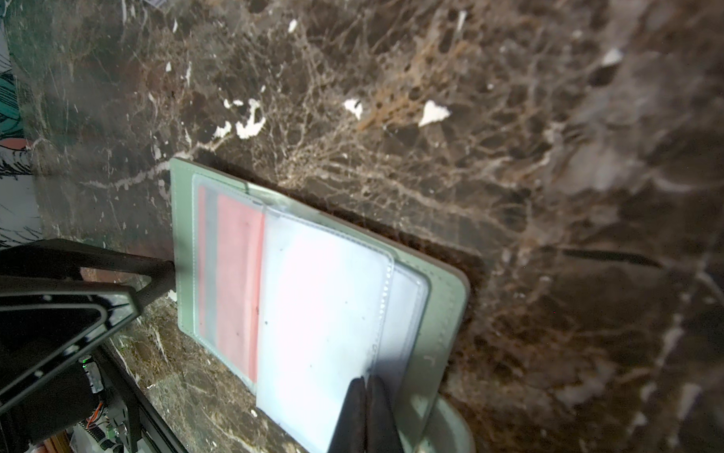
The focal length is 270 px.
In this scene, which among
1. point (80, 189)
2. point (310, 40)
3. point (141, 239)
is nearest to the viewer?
point (310, 40)

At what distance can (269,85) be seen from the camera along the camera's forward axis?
0.11 meters

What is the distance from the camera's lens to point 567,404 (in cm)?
6.7

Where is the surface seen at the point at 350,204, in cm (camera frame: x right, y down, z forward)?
(-0.4, -0.7, 9.8)

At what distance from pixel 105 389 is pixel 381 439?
41.3 cm

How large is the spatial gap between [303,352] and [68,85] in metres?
0.34

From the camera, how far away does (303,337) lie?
4.26 inches

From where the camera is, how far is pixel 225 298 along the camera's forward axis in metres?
0.14

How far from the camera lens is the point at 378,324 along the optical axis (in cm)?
8.7

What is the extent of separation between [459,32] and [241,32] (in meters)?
0.10

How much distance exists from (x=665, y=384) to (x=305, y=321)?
4.06 inches

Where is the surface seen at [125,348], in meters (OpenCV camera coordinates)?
(-0.250, 0.120, 0.277)

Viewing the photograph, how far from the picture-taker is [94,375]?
1.009 ft

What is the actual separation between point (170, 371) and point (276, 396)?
154 millimetres

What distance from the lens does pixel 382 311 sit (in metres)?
0.09

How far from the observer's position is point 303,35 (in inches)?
3.97

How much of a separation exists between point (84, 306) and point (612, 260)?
0.20 meters

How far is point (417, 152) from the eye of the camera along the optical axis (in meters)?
0.08

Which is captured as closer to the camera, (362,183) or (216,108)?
(362,183)

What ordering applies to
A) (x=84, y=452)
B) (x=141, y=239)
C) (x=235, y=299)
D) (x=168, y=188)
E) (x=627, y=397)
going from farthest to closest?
(x=84, y=452)
(x=141, y=239)
(x=168, y=188)
(x=235, y=299)
(x=627, y=397)

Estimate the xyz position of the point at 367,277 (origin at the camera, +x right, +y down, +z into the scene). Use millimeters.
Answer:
(2, 16, 88)

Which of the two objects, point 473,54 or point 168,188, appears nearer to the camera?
point 473,54
